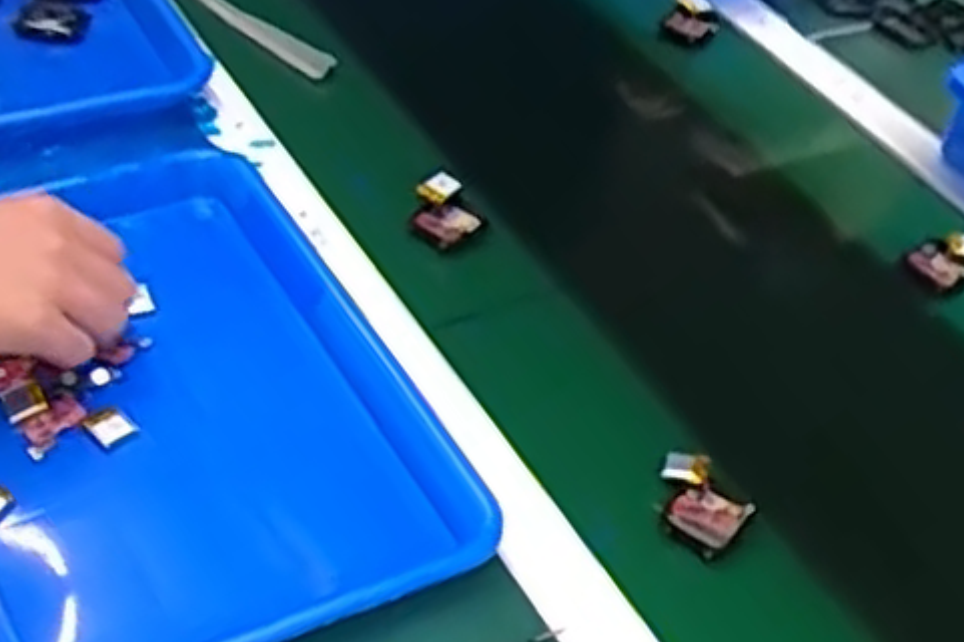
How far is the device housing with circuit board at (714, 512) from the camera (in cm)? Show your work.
Endpoints: (661, 464), (736, 541)
True size ≈ 5.3 cm
Size in pixels = √((736 - 661)² + (541 - 464)²) = 107 px
Focal length ≈ 1290 px
Depth = focal length × true size / size in pixels = 1290 × 5.3 / 107 = 63.9 cm
